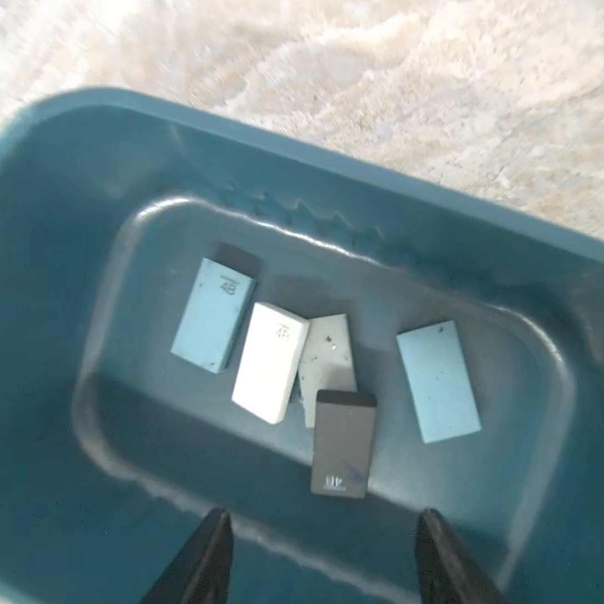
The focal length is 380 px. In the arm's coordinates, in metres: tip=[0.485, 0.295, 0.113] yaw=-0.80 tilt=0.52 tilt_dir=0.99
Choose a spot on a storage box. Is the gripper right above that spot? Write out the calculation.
Storage box: pixel (47, 157)
Going straight down, the gripper lands at: (347, 454)
Gap right in the picture ≈ -0.104 m
Gap up in the picture ≈ 0.104 m
Picture right, in the arm's axes = (cos(yaw), sin(yaw)) = (cos(-0.80), sin(-0.80)) = (0.697, -0.717)
Picture up, in the arm's axes = (-sin(yaw), cos(yaw)) = (0.717, 0.697)
Move = gap right · picture right + gap up · picture up = -0.104 · (0.697, -0.717) + 0.104 · (0.717, 0.697) = (0.002, 0.147) m
Target = tip + move = (0.485, 0.295) + (0.002, 0.147) = (0.487, 0.442) m
Length of the move = √(0.002² + 0.147²) = 0.147 m
Lined up (within 0.02 m)? 0.147 ≥ 0.02, so no
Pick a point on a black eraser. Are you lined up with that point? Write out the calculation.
Black eraser: pixel (345, 442)
Going straight down, the gripper lands at: (347, 454)
Gap right in the picture ≈ -0.001 m
Gap up in the picture ≈ 0.004 m
Picture right, in the arm's axes = (cos(yaw), sin(yaw)) = (cos(-0.80), sin(-0.80)) = (0.697, -0.717)
Picture up, in the arm's axes = (-sin(yaw), cos(yaw)) = (0.717, 0.697)
Move = gap right · picture right + gap up · picture up = -0.001 · (0.697, -0.717) + 0.004 · (0.717, 0.697) = (0.002, 0.004) m
Target = tip + move = (0.485, 0.295) + (0.002, 0.004) = (0.487, 0.299) m
Length of the move = √(0.002² + 0.004²) = 0.004 m
Lined up (within 0.02 m)? 0.004 < 0.02, so yes
